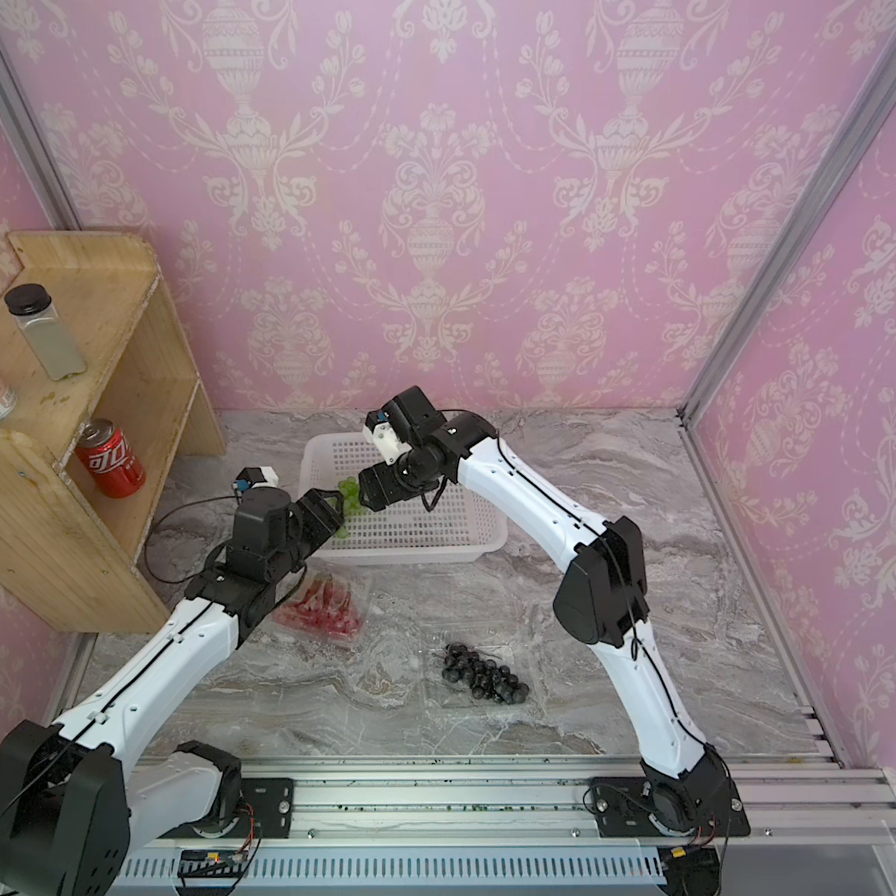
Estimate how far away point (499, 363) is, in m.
1.161
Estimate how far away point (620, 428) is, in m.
1.204
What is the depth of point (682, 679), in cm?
86.6
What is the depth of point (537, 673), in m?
0.874
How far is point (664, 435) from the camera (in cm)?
120.2
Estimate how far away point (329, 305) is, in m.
1.050
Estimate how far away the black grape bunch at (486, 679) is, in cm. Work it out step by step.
True size ≈ 12.7 cm
Opposite edges: (446, 658), (525, 700)
Size in pixels = √((525 - 446)² + (700 - 658)²) = 89 px
Focal length ≈ 550 px
Depth = focal length · true size / size in pixels = 550 · 12.7 / 89 = 78.5 cm
